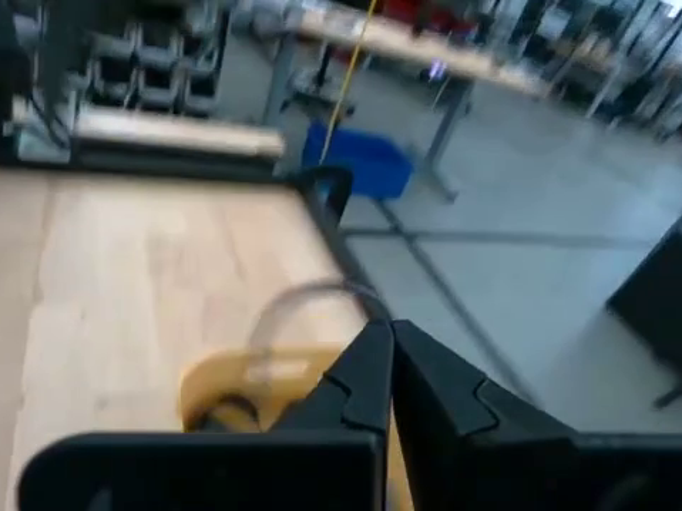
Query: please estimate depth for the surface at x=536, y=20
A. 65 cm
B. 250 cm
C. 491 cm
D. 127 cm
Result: C
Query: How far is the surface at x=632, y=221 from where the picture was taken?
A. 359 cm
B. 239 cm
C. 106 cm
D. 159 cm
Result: A
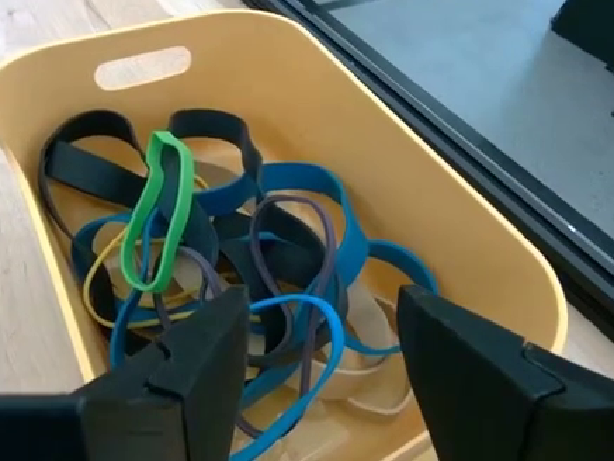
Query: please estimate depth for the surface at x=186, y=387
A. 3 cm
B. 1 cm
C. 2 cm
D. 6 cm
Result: D
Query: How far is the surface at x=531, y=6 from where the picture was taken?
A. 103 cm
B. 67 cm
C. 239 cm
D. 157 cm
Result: C
